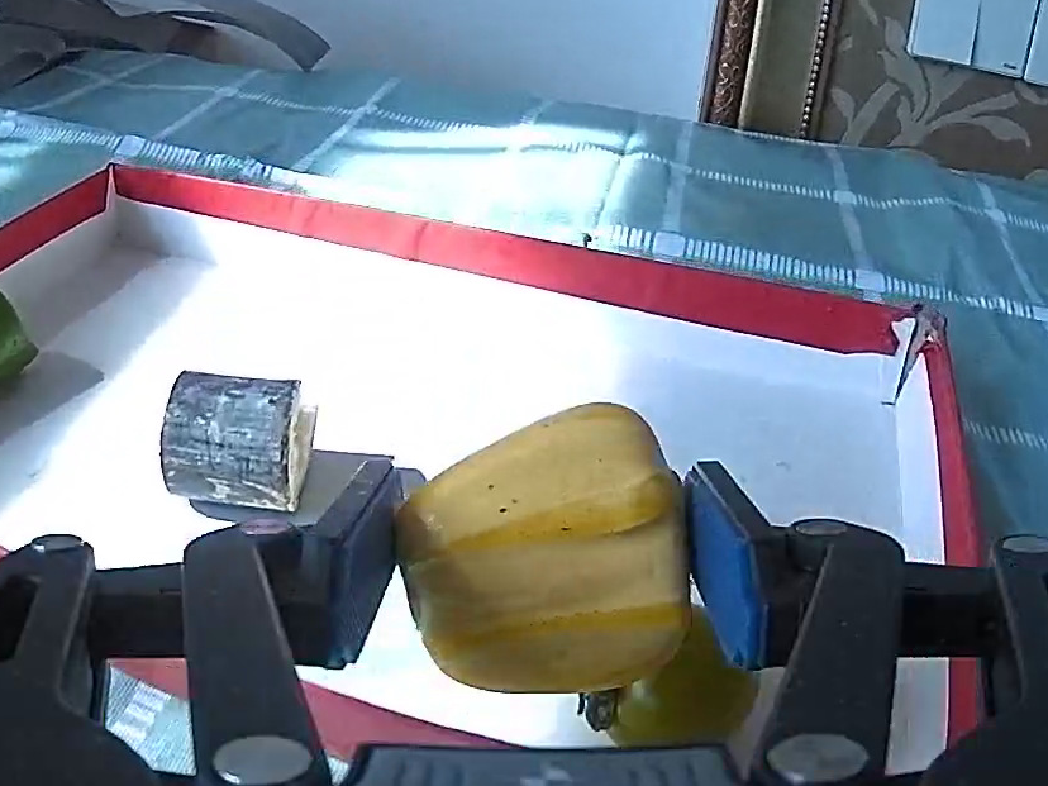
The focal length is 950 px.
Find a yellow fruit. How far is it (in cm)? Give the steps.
Position in the image: (547, 570)
Endpoints: (409, 594), (684, 525)
Size in pixels = √((684 − 409)² + (594 − 525)²) = 284 px
Real size ≈ 3.9 cm
Distance from the camera = focal length × real size ÷ size in pixels = 950 × 3.9 ÷ 284 = 13.0 cm
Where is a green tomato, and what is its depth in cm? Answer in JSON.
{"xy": [694, 700], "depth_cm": 15.5}
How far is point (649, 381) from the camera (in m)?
0.307
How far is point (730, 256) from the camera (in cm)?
40.8
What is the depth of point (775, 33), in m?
0.599
